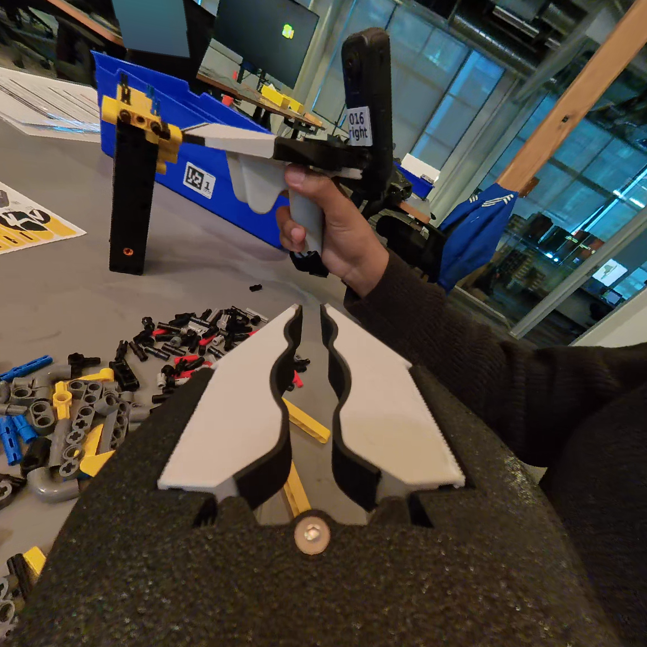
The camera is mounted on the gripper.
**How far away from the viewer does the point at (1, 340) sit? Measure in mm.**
167 mm

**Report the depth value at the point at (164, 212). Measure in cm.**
36.9 cm

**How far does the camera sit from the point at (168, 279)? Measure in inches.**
10.9 in

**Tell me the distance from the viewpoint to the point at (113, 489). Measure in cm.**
5.9 cm

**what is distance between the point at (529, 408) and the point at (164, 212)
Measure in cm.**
46.8 cm

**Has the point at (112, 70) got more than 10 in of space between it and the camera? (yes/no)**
yes

